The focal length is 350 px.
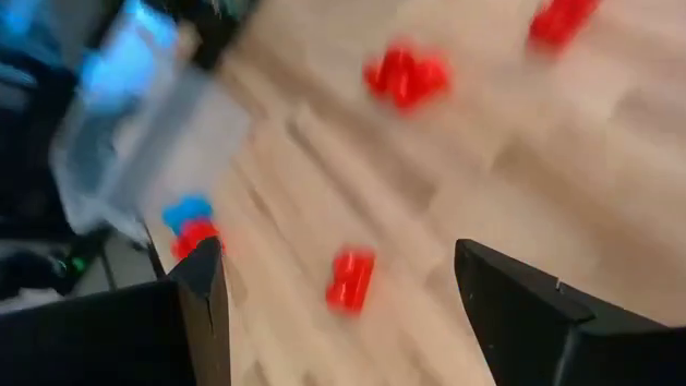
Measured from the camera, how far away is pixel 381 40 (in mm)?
423

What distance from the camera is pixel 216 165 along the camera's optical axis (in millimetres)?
546

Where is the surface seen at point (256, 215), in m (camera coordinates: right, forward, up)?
(-0.118, 0.488, -0.031)

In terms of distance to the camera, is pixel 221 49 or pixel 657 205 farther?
pixel 221 49

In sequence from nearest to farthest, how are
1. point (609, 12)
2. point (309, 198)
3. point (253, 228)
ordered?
1. point (609, 12)
2. point (309, 198)
3. point (253, 228)

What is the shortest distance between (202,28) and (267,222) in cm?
33.7

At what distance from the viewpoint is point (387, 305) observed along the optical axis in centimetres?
35.8

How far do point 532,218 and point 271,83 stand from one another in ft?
1.30

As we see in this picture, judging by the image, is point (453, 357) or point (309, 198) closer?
point (453, 357)

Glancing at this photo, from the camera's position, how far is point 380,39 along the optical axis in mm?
424

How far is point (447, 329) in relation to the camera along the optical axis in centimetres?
32.1

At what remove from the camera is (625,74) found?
0.916 ft

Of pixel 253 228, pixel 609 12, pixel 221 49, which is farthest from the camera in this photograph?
pixel 221 49

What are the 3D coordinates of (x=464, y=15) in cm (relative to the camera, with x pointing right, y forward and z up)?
(12.8, 36.8, 18.7)

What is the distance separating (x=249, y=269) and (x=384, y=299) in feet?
0.67

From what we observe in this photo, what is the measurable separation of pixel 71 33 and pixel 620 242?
115.6 centimetres

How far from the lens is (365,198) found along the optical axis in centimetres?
39.5

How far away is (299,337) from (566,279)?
283 millimetres

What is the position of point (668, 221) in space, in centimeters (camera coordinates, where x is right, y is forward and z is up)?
(23.6, 24.9, -2.1)

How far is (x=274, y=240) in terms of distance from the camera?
461 millimetres

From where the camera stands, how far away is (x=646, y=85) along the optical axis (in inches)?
10.65

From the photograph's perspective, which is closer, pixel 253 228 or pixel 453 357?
pixel 453 357

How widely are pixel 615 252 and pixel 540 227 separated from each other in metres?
0.05
